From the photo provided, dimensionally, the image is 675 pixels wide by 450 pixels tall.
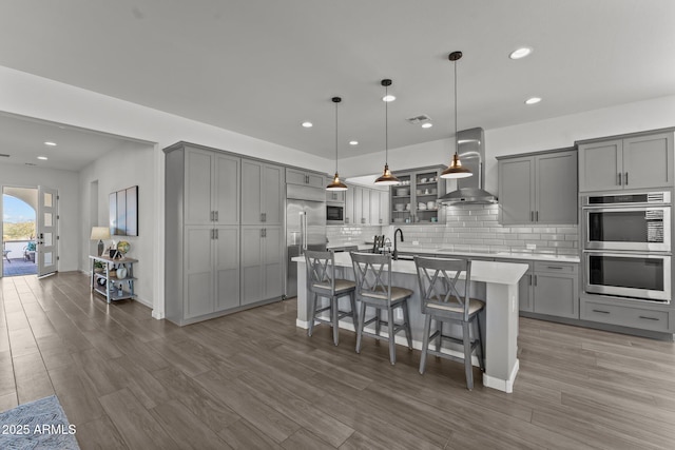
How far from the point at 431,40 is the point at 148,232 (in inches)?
188

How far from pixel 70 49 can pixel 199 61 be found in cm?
110

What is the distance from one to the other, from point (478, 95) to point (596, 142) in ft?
5.52

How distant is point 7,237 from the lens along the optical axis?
9625 mm

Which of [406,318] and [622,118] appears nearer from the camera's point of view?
[406,318]

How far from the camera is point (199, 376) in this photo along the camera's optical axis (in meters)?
2.67

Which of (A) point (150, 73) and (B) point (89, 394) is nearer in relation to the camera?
(B) point (89, 394)

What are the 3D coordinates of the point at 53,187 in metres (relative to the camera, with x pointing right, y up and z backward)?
(-7.82, 1.04, -8.27)

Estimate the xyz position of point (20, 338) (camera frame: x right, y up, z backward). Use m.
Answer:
(-3.66, -1.32, -3.47)

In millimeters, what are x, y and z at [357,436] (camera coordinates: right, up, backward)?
(124, -1348, -1910)

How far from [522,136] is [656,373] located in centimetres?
347

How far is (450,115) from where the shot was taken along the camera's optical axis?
444 cm

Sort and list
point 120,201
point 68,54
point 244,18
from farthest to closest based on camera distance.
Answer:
point 120,201 → point 68,54 → point 244,18

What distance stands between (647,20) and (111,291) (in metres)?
7.76

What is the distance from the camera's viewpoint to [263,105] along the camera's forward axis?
408cm

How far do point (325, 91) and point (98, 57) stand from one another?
227 cm

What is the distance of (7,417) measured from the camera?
208cm

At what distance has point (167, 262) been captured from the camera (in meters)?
4.30

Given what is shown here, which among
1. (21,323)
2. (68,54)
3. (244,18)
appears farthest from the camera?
(21,323)

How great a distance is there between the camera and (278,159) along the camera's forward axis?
6125 mm

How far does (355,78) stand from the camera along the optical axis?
3328 millimetres

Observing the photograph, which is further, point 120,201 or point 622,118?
point 120,201

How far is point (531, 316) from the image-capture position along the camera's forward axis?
4.32 metres
